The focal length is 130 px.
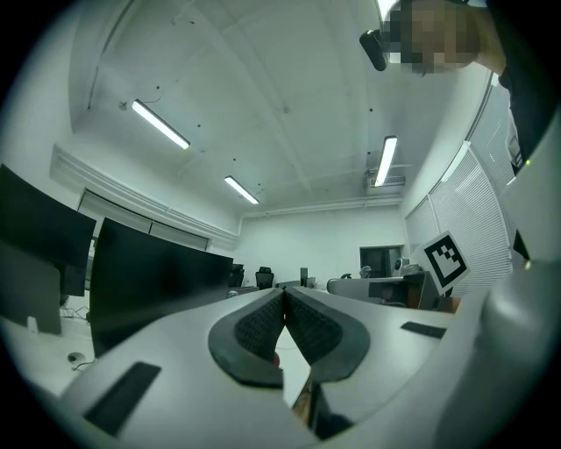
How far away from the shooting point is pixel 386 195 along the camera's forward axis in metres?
2.980

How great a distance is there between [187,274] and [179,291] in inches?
2.73

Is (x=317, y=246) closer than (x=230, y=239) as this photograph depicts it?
Yes

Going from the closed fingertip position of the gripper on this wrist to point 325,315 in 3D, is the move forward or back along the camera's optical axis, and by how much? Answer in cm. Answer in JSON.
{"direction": "back", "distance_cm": 4.6}

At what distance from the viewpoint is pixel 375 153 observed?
2.551 m

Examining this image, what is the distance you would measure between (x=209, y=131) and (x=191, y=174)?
1466 millimetres

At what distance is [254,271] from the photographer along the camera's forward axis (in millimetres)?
4038

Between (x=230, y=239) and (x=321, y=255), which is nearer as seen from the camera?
(x=321, y=255)

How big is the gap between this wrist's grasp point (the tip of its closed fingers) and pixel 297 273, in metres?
3.732

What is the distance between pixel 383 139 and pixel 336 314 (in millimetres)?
3588

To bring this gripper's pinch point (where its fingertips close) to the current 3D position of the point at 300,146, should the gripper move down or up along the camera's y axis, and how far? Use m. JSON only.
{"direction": "up", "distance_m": 1.732}

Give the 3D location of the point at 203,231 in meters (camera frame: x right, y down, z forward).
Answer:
(-2.232, 0.239, 3.552)

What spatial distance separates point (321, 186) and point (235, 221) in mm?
3110

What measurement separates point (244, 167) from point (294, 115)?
1.778m

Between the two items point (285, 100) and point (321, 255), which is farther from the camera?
point (321, 255)

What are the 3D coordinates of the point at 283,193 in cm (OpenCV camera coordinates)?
(10.2, -97.0, 414.7)

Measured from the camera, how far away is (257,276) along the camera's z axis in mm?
3525

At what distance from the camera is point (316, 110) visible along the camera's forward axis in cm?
188.2

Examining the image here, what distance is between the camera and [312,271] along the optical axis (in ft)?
11.288

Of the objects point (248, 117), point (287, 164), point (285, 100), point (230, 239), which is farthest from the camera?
point (230, 239)

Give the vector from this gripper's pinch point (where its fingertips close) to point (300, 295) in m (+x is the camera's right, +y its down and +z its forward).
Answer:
(0.007, 0.000, -0.018)

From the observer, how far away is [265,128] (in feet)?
7.303

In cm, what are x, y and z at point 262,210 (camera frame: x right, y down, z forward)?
(-61.0, -44.2, 449.1)

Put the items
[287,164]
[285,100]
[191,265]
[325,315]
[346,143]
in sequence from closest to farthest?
[325,315] → [191,265] → [285,100] → [346,143] → [287,164]

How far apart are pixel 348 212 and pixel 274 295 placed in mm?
3977

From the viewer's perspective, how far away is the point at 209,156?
9.208 feet

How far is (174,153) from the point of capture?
99.29 inches
